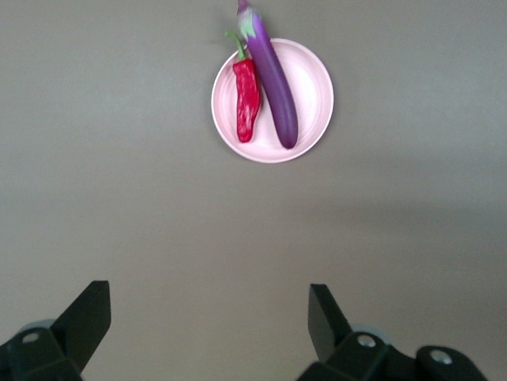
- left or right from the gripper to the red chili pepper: Right.
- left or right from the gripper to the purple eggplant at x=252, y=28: Right.
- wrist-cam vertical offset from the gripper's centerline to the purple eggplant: Up by 25 cm.
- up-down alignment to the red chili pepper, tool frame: Up by 14 cm.
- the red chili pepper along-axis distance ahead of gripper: 39 cm.
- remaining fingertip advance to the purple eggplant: 36 cm.
